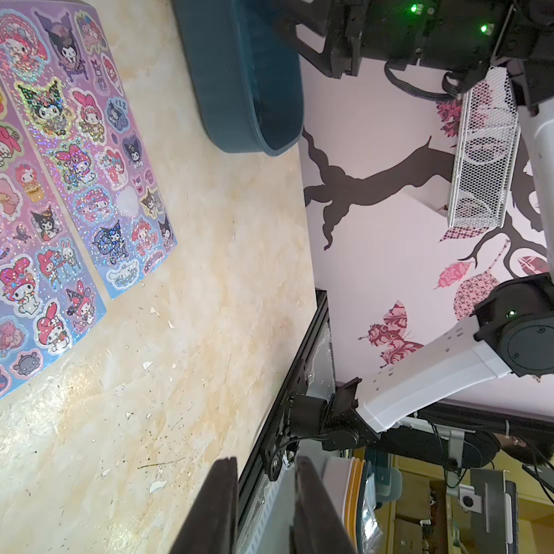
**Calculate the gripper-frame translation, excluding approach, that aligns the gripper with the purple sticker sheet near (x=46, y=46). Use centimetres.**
12.4 cm left and 11.8 cm up, roughly.

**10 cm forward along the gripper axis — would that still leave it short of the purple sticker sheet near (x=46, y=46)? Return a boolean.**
true

